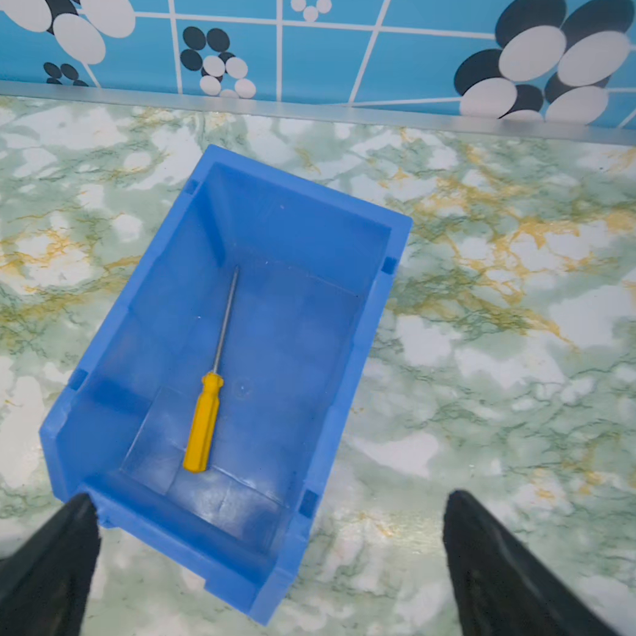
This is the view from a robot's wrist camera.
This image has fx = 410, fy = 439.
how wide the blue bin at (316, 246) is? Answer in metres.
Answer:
0.150 m
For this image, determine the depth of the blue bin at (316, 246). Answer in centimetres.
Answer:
31.8 cm
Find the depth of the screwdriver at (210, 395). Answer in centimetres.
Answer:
31.9 cm
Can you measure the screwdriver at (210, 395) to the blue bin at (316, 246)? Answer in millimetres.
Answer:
136 mm
